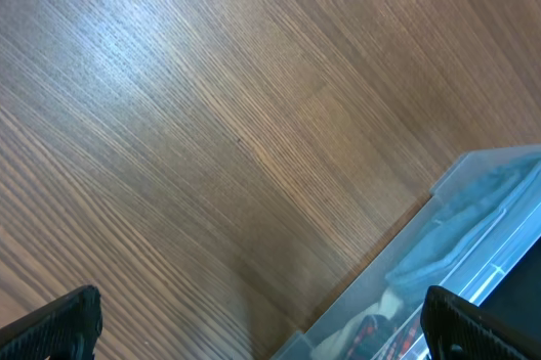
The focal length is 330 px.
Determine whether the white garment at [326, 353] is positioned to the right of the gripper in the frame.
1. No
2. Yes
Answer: 2
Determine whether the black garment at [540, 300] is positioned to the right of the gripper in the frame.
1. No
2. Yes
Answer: 2
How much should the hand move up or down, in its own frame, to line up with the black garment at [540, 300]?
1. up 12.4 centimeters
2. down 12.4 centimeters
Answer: 2
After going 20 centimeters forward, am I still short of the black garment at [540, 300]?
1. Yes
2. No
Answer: 2
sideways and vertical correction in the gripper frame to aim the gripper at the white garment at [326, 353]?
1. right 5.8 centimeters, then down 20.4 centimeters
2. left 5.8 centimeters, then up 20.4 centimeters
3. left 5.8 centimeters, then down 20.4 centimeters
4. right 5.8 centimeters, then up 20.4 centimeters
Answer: 1
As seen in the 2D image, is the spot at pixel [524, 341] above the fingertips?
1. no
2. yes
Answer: 1
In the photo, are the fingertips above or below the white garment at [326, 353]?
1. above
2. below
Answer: 1
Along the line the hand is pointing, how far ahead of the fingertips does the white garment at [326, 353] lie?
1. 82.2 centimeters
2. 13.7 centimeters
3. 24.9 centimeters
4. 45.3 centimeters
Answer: 2
